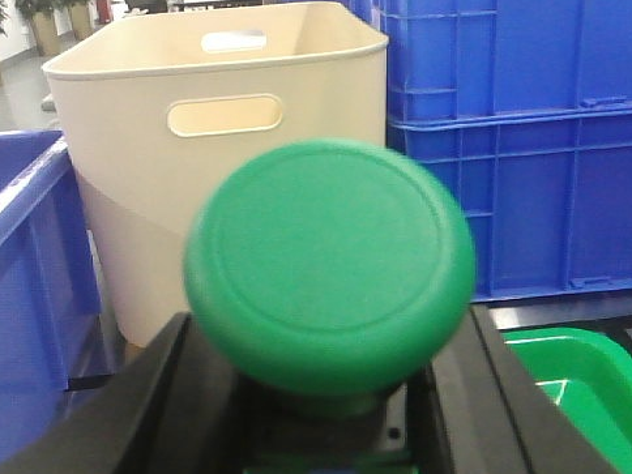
Q: Can you tell how much farther the camera is from pixel [51, 260] than from pixel [15, 340]?
[1] 24.9 cm
[2] 3.1 cm
[3] 12.5 cm
[4] 6.3 cm
A: 4
Q: what depth is pixel [60, 428] at
[1] 3.9 cm
[2] 0.9 cm
[3] 8.0 cm
[4] 1.9 cm
A: 3
Q: When you look at this photo, can you tell me which of the two, pixel [528, 462] or pixel [308, 94], is positioned farther away from the camera that took it?
[1] pixel [308, 94]
[2] pixel [528, 462]
A: 1
Q: Report the depth value at pixel [611, 342].
[1] 14.8 cm
[2] 25.8 cm
[3] 44.8 cm
[4] 8.5 cm
A: 3
Q: Distance of pixel [58, 295] from the lens?
[1] 98.2 cm
[2] 48.7 cm
A: 2
